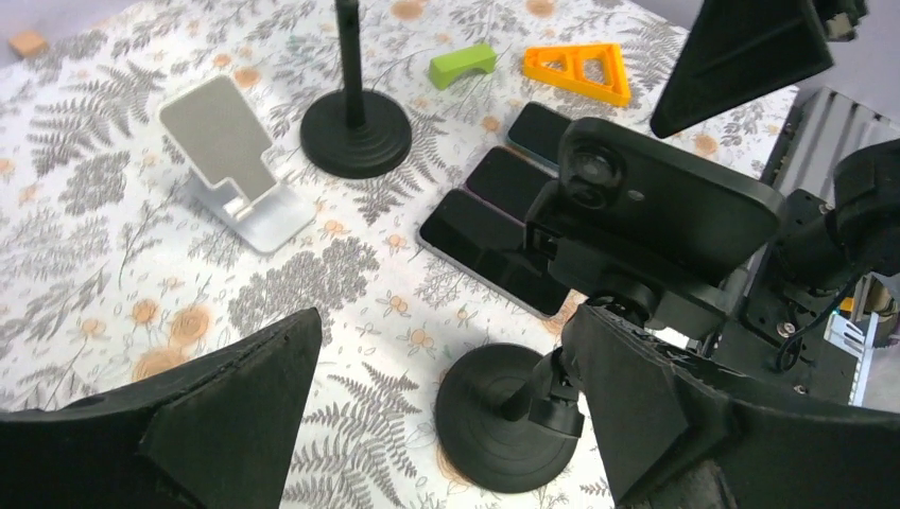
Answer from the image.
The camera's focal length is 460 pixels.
If the floral table cover located at (136, 285) must leave the photo by the nearest side, which way does it travel, right or left?
(A) left
(B) right
A

If the floral table cover located at (136, 285) slid sideways at a constant speed, which way, left or right, would get it out of the photo later?
(A) left
(B) right
B

